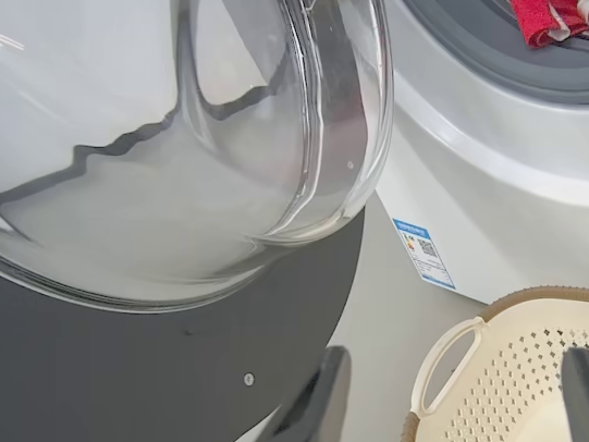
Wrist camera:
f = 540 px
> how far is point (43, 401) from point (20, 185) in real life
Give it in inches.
3.3
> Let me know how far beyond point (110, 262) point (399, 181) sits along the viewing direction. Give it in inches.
14.1
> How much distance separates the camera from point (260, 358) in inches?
12.9
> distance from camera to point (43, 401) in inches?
9.2
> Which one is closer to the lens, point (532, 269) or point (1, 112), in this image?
point (1, 112)
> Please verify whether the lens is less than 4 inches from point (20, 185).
no
